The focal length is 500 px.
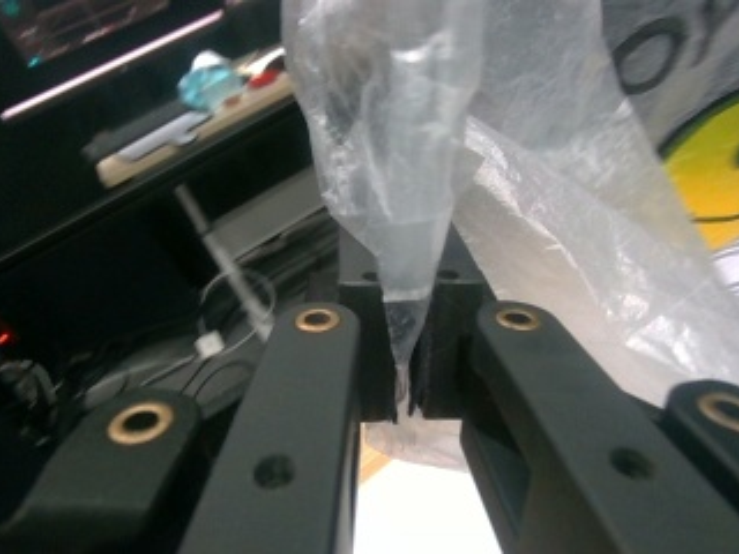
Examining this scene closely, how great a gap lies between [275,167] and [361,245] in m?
1.568

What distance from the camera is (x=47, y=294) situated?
1.569 metres

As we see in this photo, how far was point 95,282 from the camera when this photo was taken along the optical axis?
1.572m

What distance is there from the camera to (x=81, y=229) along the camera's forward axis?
0.847m

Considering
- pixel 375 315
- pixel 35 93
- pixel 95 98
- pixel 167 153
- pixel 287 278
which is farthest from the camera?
pixel 287 278

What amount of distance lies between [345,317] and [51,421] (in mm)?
1744

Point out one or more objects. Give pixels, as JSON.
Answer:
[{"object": "bag", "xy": [564, 197]}]

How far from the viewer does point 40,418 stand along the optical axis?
4.792 feet

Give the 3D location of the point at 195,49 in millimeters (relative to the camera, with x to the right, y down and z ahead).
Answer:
(-464, -606, 1323)

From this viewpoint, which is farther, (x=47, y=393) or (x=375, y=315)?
(x=47, y=393)

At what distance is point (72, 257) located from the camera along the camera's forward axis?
1.508 m

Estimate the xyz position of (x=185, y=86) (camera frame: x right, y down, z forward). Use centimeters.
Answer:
(-42.8, -44.4, 116.0)

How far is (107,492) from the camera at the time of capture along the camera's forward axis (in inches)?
2.00

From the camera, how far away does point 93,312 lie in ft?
5.370

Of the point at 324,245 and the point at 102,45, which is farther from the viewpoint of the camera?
the point at 324,245

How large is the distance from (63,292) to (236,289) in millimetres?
547

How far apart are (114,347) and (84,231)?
1037mm

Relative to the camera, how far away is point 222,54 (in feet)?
4.474
